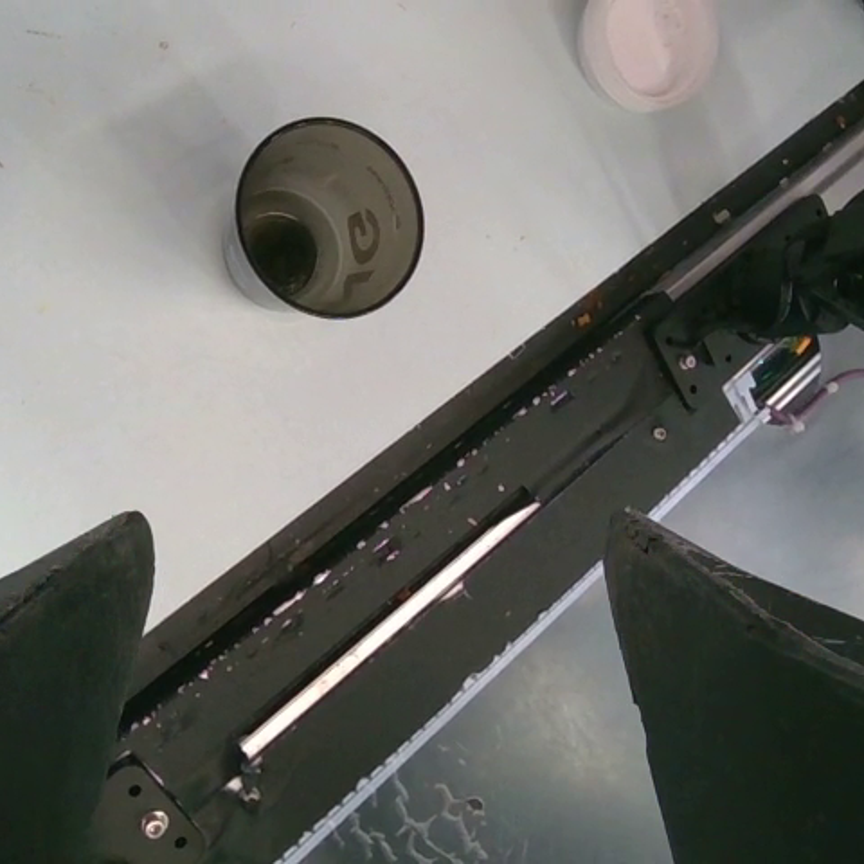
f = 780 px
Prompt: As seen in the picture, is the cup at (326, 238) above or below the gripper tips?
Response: The cup at (326, 238) appears above the gripper tips in the picture.

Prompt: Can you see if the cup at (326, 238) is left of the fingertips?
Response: Yep

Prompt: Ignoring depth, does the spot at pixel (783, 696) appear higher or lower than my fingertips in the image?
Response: In the image, the spot at pixel (783, 696) appears lower than the fingertips.

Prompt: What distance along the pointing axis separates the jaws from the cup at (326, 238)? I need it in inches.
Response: Around 10.9 inches forward.

